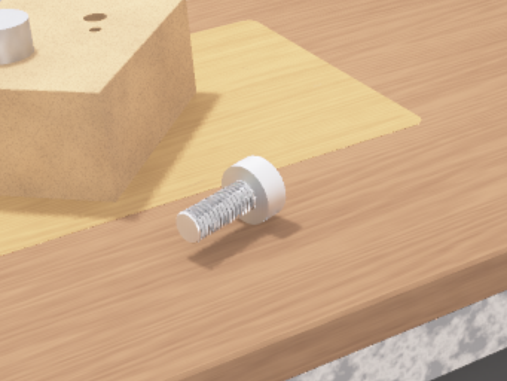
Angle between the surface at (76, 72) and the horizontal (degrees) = 0
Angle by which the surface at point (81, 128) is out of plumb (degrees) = 0
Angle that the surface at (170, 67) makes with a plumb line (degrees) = 0
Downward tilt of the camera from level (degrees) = 28
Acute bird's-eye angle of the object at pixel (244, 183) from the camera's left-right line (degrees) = 47
